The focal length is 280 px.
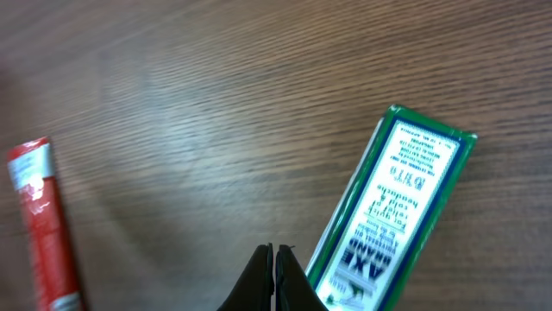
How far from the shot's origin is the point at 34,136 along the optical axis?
0.700 ft

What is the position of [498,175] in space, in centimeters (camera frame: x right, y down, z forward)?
(9.7, 0.9, 11.9)

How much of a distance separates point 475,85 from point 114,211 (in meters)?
0.22

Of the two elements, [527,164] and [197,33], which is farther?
[197,33]

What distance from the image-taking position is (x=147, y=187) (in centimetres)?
17.7

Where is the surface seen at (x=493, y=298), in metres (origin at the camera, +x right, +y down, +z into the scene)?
(0.094, 0.061, 0.118)

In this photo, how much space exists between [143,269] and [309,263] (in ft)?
0.35

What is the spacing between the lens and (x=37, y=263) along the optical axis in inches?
7.57

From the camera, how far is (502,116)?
12.0 centimetres

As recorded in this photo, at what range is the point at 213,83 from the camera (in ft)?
0.54

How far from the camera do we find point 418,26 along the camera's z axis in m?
0.13

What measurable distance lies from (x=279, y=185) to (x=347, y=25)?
0.293 feet

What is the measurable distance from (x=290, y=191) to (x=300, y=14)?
0.312 ft

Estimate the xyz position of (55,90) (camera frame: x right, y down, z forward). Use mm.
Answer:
(-164, -49, 208)

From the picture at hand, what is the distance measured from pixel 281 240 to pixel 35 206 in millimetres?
180

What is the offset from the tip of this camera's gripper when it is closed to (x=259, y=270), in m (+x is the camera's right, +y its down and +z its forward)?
(-0.003, -0.005, -0.023)

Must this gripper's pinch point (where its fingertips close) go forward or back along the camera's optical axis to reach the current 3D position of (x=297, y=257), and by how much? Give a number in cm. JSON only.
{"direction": "forward", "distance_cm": 5.1}

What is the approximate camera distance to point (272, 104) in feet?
0.50

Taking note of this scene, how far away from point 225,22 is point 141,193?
0.12 meters

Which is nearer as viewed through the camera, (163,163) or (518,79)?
(518,79)

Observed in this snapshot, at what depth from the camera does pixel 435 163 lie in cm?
10.1

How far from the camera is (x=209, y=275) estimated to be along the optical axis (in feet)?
0.53

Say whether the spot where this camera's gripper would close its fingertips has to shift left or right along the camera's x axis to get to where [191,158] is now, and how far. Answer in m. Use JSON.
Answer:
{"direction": "left", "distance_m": 0.049}

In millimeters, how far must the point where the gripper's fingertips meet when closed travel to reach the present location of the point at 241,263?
68

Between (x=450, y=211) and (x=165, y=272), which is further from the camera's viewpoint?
(x=165, y=272)
